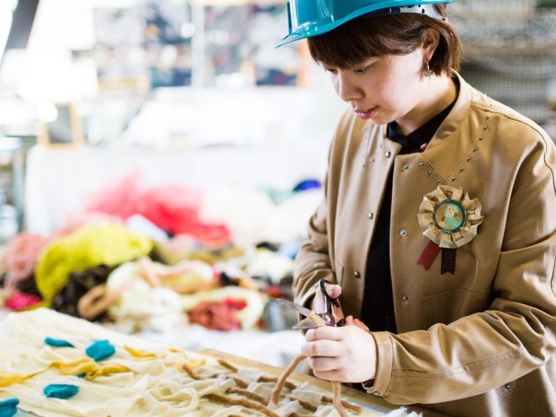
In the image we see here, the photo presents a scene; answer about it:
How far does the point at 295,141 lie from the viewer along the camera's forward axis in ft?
16.7

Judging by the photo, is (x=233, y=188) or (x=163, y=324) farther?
(x=233, y=188)

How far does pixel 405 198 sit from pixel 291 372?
15.6 inches

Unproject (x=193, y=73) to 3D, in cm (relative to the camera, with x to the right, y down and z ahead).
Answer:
(-79, -125, 650)

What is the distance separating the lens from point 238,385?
137 cm

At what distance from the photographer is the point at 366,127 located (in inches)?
59.4

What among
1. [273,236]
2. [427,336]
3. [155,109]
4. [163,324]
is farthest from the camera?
[155,109]

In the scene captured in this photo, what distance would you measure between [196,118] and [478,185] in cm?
501

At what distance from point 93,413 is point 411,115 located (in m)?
0.82

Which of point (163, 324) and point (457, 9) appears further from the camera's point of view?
point (457, 9)

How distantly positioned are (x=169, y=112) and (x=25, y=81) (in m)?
1.16

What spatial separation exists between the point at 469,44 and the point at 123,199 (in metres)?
2.74

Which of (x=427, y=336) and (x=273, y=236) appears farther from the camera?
(x=273, y=236)

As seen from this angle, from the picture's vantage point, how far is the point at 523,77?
5.35m

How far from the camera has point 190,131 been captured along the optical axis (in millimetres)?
5855

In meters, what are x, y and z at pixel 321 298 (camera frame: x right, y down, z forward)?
(0.08, 0.17, 1.33)

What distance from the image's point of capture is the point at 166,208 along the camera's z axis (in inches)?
151

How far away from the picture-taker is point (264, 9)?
602 cm

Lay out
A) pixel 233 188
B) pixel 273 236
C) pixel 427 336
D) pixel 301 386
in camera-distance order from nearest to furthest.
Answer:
pixel 427 336 → pixel 301 386 → pixel 273 236 → pixel 233 188

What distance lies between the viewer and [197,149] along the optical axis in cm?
488

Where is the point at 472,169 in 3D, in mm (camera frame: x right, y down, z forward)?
(351, -71, 1265)

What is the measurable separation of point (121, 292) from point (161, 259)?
463mm

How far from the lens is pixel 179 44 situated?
6.44 meters
